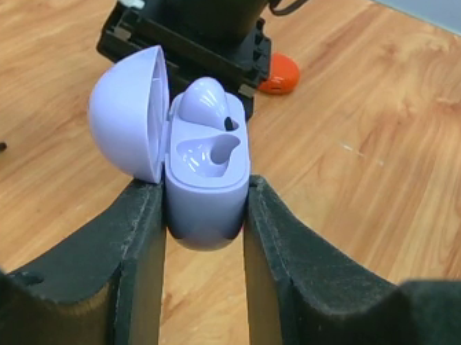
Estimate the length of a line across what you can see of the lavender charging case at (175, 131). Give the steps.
Real size ≈ 4.6 cm
Endpoints: (116, 63), (242, 210)
Apparent size = √((242 − 116)² + (210 − 63)²) = 194 px
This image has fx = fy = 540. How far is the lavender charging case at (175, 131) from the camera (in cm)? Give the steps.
Depth = focal length × real size ÷ apparent size = 540 × 4.6 ÷ 194 = 12.8 cm
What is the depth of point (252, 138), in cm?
44.9
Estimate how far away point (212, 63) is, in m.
0.305
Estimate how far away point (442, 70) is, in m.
0.580
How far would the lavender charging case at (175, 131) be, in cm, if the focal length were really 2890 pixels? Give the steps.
Depth = focal length × real size ÷ apparent size = 2890 × 4.6 ÷ 194 = 68.5 cm
